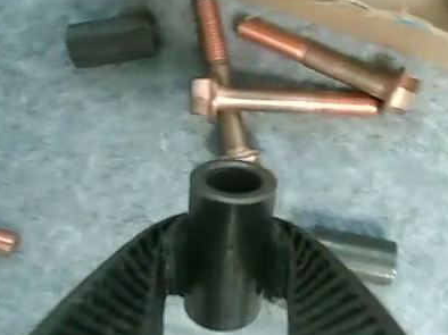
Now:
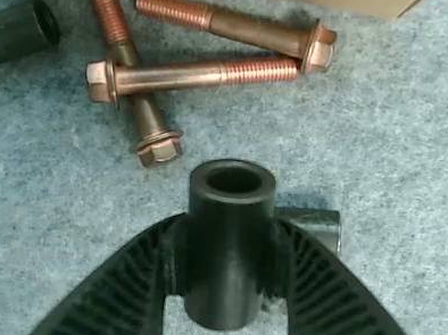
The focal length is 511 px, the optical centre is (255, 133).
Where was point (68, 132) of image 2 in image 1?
[157, 135]
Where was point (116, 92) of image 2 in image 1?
[214, 108]
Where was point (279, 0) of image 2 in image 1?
[368, 43]
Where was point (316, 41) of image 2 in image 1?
[399, 86]
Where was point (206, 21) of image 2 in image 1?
[301, 53]
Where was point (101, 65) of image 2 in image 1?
[206, 81]
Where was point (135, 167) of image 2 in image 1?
hidden
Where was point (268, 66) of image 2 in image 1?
[351, 101]
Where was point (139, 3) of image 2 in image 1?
[241, 29]
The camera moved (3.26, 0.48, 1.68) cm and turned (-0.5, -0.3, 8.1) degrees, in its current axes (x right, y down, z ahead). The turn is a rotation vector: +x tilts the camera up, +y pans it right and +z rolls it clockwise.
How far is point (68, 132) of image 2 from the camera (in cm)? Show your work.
In image 1: (157, 135)
Lens distortion: small
Without the rotation = (157, 135) rotated by (0.5, 0.3, -8.1) degrees = (161, 144)
Shift in x = 161 − 68 = 93 px
Pixels from centre = 161 − 255 = -94 px
Depth = (focal length × move right − pixels from centre × move ahead) / shift = (511 × 3.26 − (-94) × 1.68) / 93 = (1665.86 − (-157.92)) / 93 = 1823.78 / 93 = 19.6 cm
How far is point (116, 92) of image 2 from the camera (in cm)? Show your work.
In image 1: (214, 108)
Lens distortion: small
Without the rotation = (214, 108) rotated by (0.5, 0.3, -8.1) degrees = (213, 109)
Shift in x = 213 − 116 = 97 px
Pixels from centre = 213 − 255 = -42 px
Depth = (focal length × move right − pixels from centre × move ahead) / shift = (511 × 3.26 − (-42) × 1.68) / 97 = (1665.86 − (-70.56)) / 97 = 1736.42 / 97 = 17.9 cm
